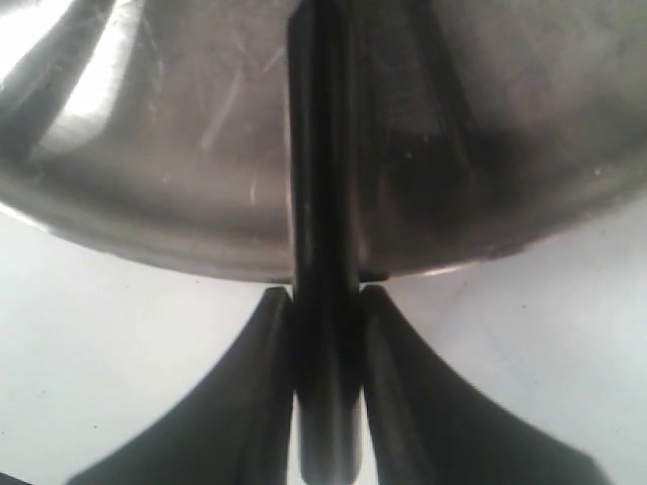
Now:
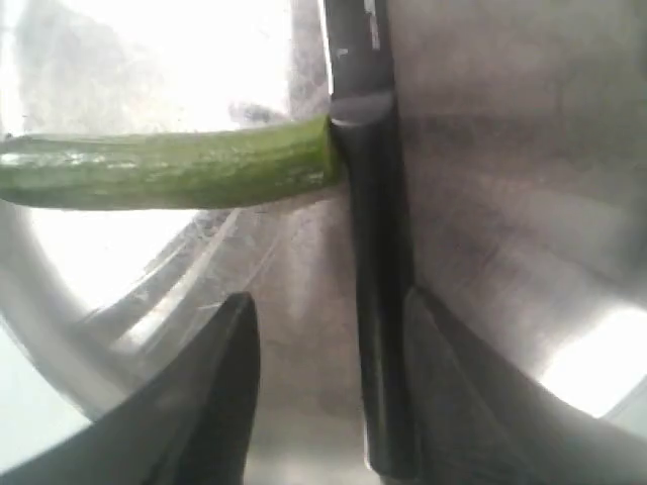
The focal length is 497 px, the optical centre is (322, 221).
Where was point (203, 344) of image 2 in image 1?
on the gripper
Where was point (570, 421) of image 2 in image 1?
on the gripper
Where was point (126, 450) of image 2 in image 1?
on the gripper
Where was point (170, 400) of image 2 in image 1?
on the gripper
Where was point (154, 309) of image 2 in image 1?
[34, 6]
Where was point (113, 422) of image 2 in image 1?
on the gripper
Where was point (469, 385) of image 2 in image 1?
on the gripper
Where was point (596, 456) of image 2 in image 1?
on the gripper
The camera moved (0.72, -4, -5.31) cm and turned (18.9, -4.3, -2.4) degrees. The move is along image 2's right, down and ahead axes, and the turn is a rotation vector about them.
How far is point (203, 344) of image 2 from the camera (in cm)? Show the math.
Match in image 1: it moves with the camera, so can't triangulate
Estimated depth ≈ 9.7 cm
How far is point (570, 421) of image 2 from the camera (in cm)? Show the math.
Match in image 1: it moves with the camera, so can't triangulate
Estimated depth ≈ 6.7 cm
